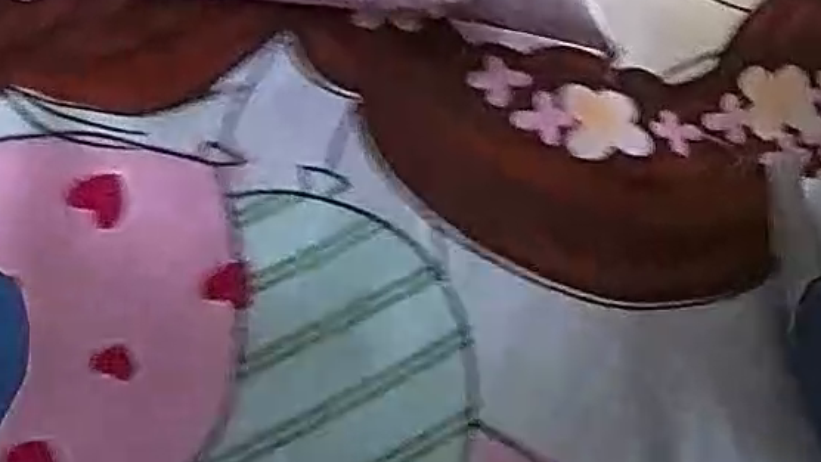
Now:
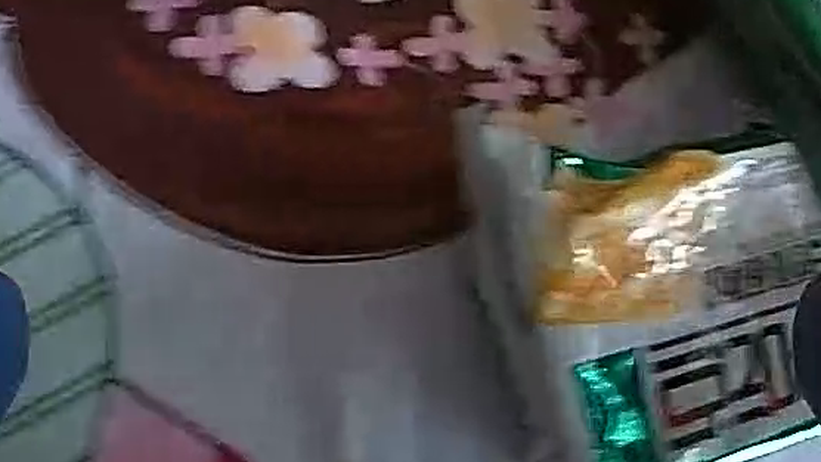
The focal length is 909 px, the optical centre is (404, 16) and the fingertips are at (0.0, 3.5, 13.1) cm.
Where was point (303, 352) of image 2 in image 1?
[640, 392]
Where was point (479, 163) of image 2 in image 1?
[790, 213]
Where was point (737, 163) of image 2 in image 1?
out of view
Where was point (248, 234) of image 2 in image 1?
[589, 286]
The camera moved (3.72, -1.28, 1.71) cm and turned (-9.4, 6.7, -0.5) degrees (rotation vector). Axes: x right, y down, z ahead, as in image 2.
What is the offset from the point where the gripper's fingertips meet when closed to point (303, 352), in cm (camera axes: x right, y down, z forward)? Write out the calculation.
Match in image 1: (640, 392)
Lens distortion: too large to triangulate
Depth ≈ 13.1 cm
Right of the camera ≈ -1.5 cm
Down from the camera ≈ 5.1 cm
Offset = (right, down, depth) - fingertips = (-1.5, 5.1, 13.1) - (0.0, 3.5, 13.1) = (-1.5, 1.6, 0.0) cm
Between the fingers? maybe
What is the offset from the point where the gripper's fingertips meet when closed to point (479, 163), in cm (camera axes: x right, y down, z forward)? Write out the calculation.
Match in image 1: (790, 213)
Lens distortion: too large to triangulate
Depth ≈ 13.3 cm
Right of the camera = (x - centre x) * depth / focal length = (479 - 404) * 13.3 / 909 = 1.1 cm
Down from the camera = (y - centre y) * depth / focal length = (163 - 16) * 13.3 / 909 = 2.2 cm
Offset = (right, down, depth) - fingertips = (1.1, 2.2, 13.3) - (0.0, 3.5, 13.1) = (1.1, -1.3, 0.2) cm
Between the fingers? maybe
